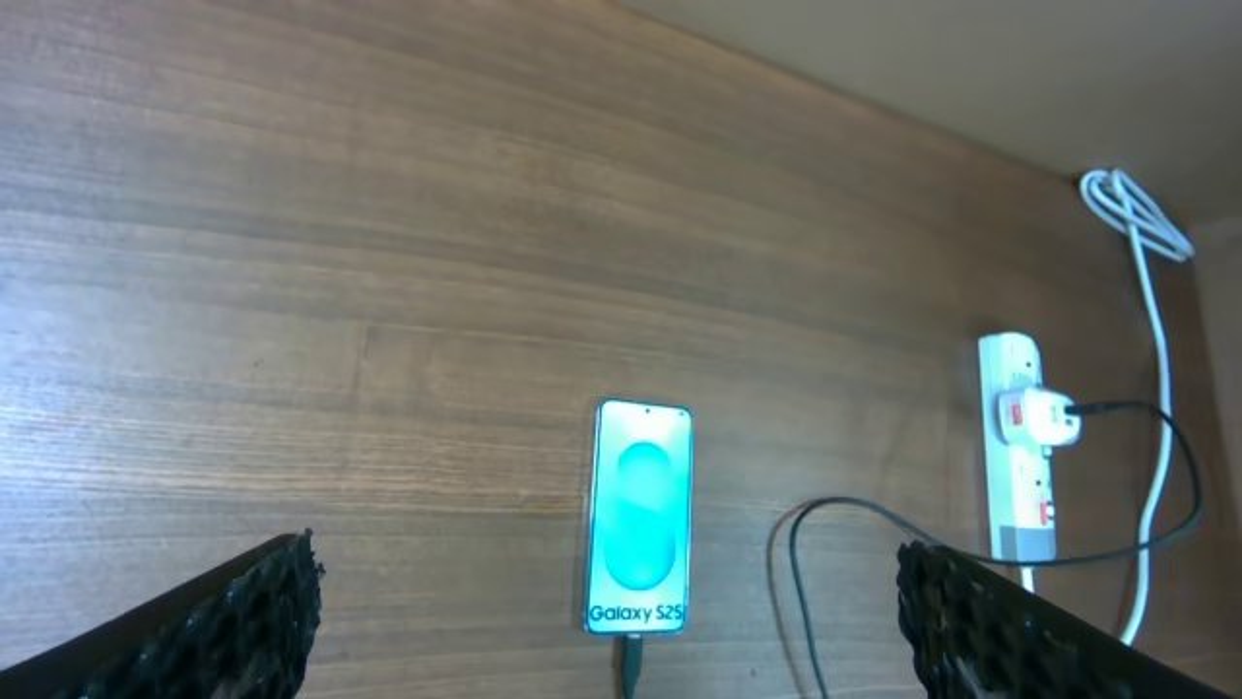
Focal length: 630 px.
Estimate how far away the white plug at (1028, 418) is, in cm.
51.8
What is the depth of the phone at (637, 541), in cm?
39.6
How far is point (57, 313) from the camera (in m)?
0.310
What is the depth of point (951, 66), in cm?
55.0
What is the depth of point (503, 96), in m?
0.434
